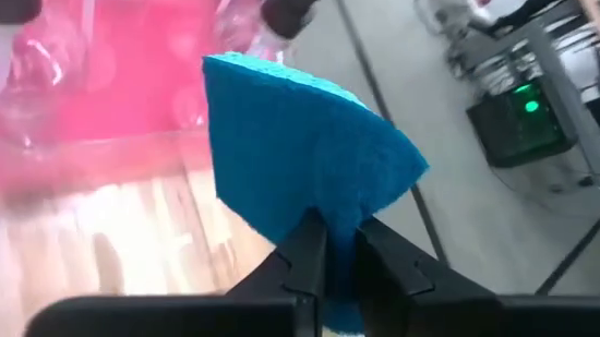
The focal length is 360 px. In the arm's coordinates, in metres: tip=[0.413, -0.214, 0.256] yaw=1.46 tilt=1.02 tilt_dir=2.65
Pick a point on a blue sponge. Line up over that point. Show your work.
Blue sponge: pixel (302, 155)
Where the gripper would land: (339, 223)
Gap right in the image ≈ -0.020 m
Gap up in the image ≈ 0.013 m
Image right, in the arm's axes = (cos(yaw), sin(yaw)) = (cos(1.46), sin(1.46)) = (0.111, 0.994)
Image up, in the arm's axes = (-sin(yaw), cos(yaw)) = (-0.994, 0.111)
Move = gap right × image right + gap up × image up = -0.020 × (0.111, 0.994) + 0.013 × (-0.994, 0.111) = (-0.015, -0.018) m
Goal = tip + move = (0.413, -0.214) + (-0.015, -0.018) = (0.398, -0.232) m
Length of the move = √((-0.015)² + (-0.018)²) = 0.023 m
Lined up before the move (within 0.02 m)? 0.023 ≥ 0.02, so no
